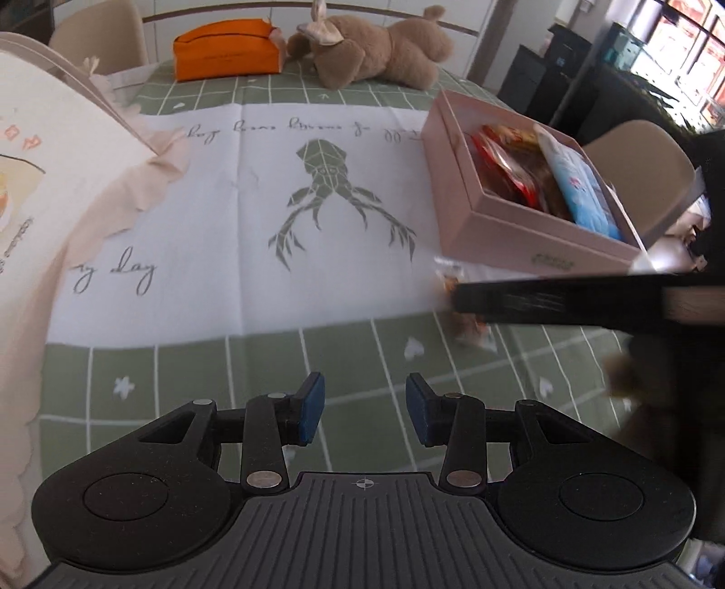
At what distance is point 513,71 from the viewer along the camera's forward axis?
172.1 centimetres

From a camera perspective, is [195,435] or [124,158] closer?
[195,435]

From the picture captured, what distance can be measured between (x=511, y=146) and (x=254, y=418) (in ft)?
1.192

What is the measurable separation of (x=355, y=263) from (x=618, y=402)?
25.9 centimetres

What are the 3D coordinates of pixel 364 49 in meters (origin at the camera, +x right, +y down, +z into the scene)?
(0.003, -0.326, 0.355)

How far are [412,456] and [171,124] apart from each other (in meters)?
0.393

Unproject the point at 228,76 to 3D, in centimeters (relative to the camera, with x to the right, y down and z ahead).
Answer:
(-18.9, -31.4, 37.6)

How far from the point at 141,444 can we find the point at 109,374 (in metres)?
0.143

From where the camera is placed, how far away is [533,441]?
69mm

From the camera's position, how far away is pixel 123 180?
0.718ft

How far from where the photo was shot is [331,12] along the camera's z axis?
2.825 ft

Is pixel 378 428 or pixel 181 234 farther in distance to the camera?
pixel 181 234

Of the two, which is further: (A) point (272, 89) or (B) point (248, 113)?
(A) point (272, 89)

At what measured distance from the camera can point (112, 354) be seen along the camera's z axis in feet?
0.552

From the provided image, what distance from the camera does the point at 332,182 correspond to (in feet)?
0.926

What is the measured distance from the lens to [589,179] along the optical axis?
0.892ft

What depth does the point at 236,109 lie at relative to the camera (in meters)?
0.328
